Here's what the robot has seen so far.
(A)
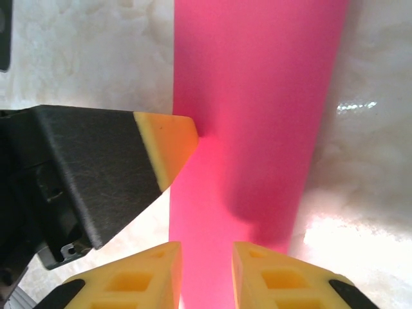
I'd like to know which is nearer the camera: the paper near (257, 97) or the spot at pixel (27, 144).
spot at pixel (27, 144)
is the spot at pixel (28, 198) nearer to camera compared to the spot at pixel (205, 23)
Yes
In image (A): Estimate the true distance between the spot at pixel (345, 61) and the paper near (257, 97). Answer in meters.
0.036
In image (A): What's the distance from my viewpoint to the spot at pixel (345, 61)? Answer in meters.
0.093
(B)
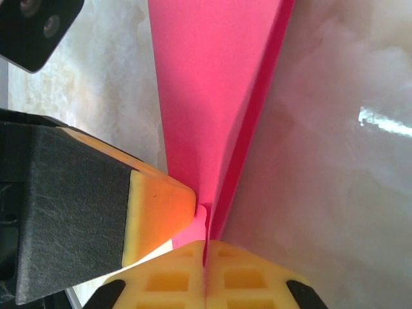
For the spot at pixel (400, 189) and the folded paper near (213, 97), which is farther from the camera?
folded paper near (213, 97)
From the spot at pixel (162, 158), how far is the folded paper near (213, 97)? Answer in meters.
0.050
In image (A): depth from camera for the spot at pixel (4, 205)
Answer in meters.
0.079
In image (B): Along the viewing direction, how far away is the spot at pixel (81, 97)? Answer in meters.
0.206
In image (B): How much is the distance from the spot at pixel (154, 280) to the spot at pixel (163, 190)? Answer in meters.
0.030
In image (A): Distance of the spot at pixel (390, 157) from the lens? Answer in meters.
0.091
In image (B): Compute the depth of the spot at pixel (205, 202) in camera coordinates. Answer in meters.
0.109
